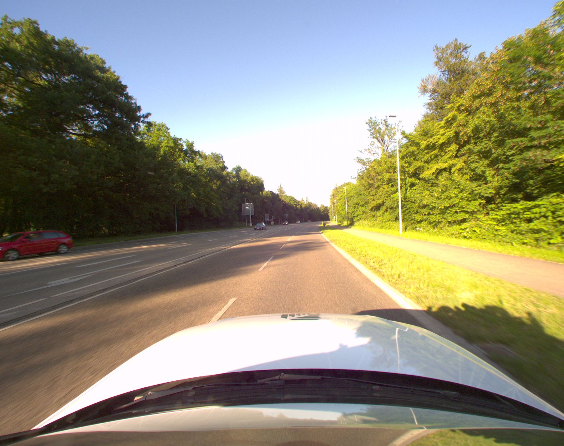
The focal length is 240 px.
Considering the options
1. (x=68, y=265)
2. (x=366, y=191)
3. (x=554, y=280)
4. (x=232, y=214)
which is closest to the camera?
(x=554, y=280)

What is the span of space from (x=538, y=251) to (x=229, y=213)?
54691 millimetres

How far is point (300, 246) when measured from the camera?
597 inches

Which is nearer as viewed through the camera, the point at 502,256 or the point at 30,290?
the point at 30,290

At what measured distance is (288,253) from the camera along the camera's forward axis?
40.0ft

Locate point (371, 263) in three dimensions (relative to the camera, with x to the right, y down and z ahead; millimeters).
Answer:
(3271, 1446, 8599)

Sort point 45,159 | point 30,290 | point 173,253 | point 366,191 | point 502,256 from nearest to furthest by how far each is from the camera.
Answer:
1. point 30,290
2. point 502,256
3. point 173,253
4. point 45,159
5. point 366,191

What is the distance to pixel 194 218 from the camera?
162ft

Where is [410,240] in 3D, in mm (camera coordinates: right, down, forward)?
(8578, 1169, 15603)

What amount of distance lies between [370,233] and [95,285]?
76.1 ft

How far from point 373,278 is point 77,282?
812 cm

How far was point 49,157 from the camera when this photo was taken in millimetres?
18505

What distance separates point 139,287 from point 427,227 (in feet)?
60.4

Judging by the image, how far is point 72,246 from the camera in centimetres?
1661

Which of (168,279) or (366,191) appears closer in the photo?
(168,279)

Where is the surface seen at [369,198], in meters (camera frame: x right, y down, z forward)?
(12.28, -3.32, 32.86)

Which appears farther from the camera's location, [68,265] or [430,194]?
[430,194]

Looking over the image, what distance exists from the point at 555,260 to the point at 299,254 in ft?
28.9

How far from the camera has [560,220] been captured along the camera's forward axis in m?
9.38

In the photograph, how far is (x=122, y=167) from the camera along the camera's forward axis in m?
21.8

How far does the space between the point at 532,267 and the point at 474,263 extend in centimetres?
142

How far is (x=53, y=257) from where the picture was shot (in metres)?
14.5

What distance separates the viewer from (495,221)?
12566mm
